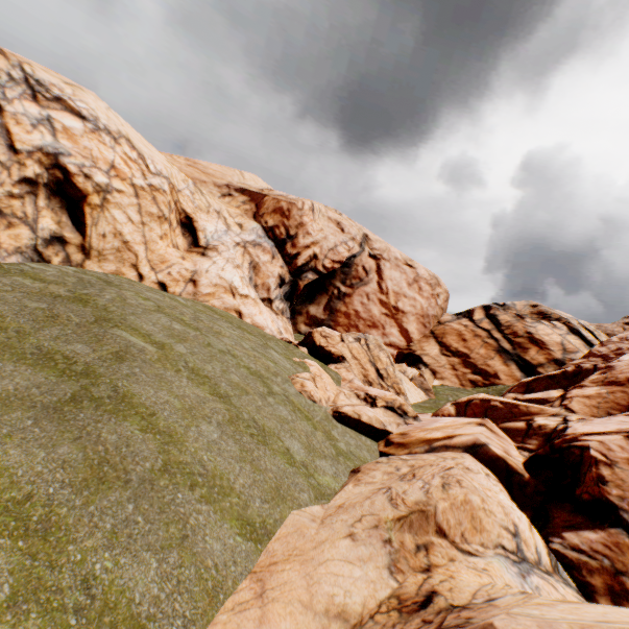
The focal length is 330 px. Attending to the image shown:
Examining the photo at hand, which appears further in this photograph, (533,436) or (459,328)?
(459,328)

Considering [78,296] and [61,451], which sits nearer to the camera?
[61,451]

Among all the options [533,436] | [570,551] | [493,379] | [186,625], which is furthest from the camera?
[493,379]

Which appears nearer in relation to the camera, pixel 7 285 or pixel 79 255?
pixel 7 285

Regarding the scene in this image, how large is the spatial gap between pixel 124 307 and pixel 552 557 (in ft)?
53.8

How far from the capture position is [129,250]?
21.1 m

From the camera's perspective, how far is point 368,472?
11.1 meters

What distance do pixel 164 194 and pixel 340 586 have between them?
2405cm

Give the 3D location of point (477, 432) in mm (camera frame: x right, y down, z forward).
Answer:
(6820, 4954, 13869)

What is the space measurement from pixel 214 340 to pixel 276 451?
669cm

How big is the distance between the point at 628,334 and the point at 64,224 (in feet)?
150

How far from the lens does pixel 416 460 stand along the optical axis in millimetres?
11721

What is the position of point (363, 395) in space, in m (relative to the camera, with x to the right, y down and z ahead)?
(2.74, 4.56, 18.51)

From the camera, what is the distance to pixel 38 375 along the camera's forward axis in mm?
9073

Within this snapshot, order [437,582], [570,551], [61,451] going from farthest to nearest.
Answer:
1. [570,551]
2. [61,451]
3. [437,582]

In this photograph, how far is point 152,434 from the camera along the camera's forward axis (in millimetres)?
8381

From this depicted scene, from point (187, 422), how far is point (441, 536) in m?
7.05

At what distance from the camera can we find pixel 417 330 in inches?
1591

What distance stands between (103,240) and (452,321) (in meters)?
37.3

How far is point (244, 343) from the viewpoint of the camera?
17.3 metres

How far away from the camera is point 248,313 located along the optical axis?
27376 mm

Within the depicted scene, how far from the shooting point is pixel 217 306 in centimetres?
2574

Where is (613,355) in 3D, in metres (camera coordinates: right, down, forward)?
(27.01, 3.70, 29.99)
